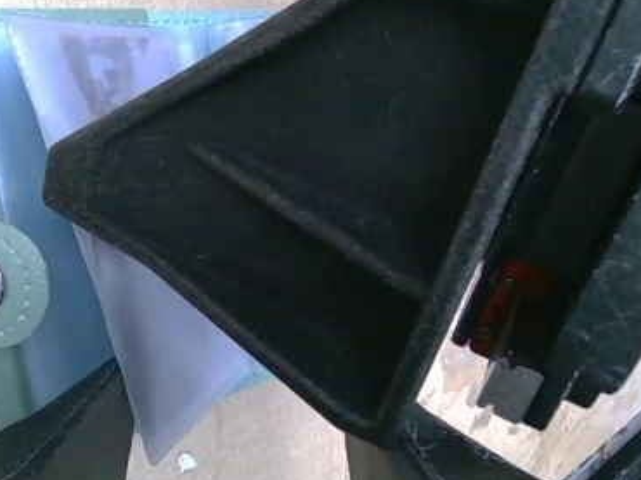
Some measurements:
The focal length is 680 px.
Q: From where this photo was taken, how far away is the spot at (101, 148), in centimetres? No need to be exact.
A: approx. 11 centimetres
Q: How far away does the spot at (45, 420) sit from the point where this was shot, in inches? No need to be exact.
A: approx. 4 inches
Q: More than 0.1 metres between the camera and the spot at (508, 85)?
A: no
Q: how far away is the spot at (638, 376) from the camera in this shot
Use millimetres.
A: approx. 368 millimetres
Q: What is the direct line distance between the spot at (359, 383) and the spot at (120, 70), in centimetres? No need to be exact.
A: approx. 10 centimetres
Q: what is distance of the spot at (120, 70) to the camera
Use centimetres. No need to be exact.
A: approx. 16 centimetres
